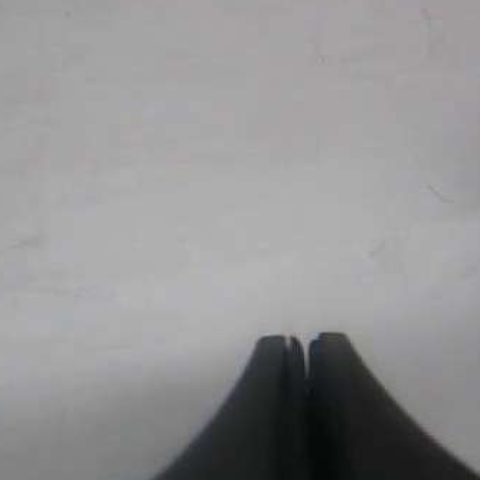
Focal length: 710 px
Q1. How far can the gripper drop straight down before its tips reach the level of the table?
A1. About 15.7cm

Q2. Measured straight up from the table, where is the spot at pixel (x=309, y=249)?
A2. About 0.0cm

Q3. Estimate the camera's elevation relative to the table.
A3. About 27.8cm

